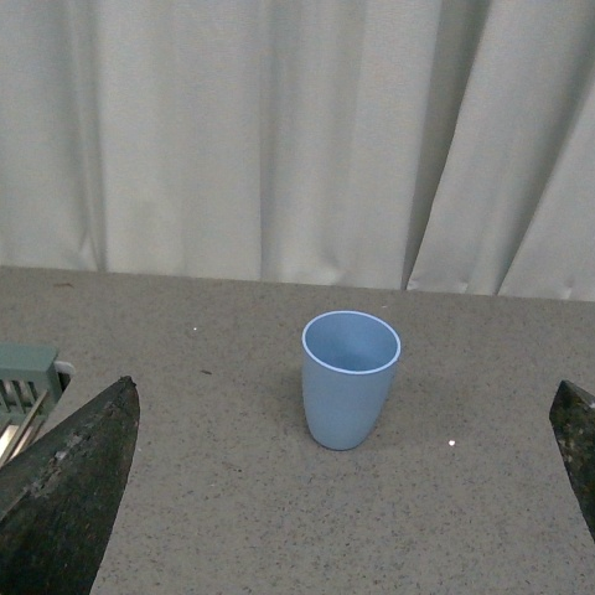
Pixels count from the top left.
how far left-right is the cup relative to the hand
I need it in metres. right 0.041 meters
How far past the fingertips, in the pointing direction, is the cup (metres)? about 0.283 meters
